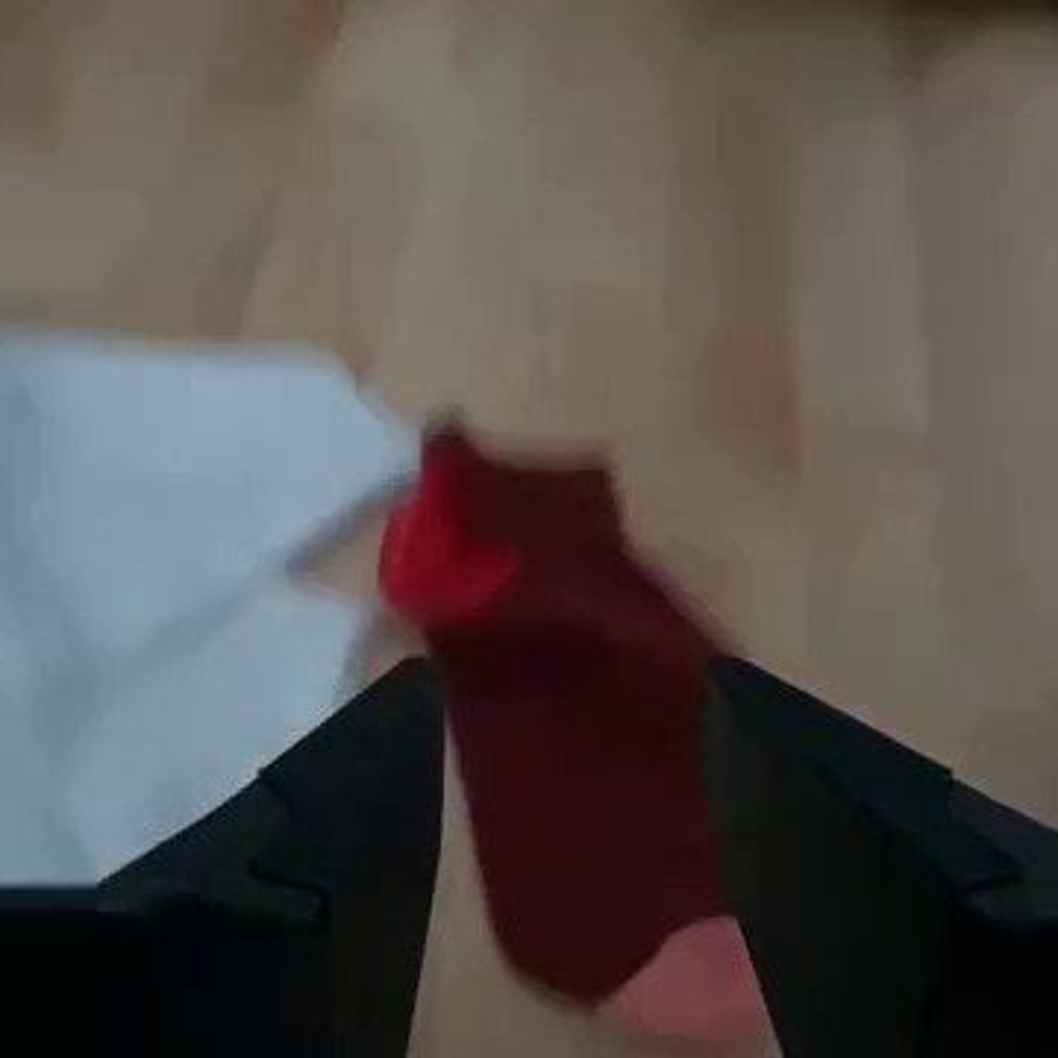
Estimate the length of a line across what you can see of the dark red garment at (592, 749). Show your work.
True size ~ 13.1 cm
Edge pixels: (498, 462), (657, 945)
Size in pixels = sqrt((657 - 498)**2 + (945 - 462)**2) = 508 px
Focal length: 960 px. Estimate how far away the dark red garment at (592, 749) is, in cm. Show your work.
Distance from the camera = focal length * true size / size in pixels = 960 * 13.1 / 508 = 24.8 cm
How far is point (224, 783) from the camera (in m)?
0.22
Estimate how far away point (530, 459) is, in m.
0.28
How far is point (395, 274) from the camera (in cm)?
30.5
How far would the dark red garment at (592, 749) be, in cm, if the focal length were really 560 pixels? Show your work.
Distance from the camera = focal length * true size / size in pixels = 560 * 13.1 / 508 = 14.4 cm
